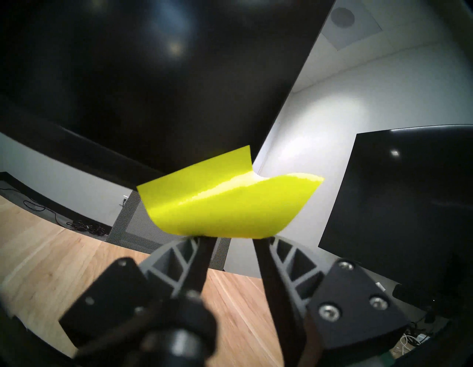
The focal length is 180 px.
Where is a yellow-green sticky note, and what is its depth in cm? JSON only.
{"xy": [225, 204], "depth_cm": 9.7}
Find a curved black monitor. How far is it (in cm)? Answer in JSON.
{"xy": [154, 76], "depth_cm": 7.7}
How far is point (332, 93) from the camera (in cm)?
203.0
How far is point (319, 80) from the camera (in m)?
2.369
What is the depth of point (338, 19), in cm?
143.8
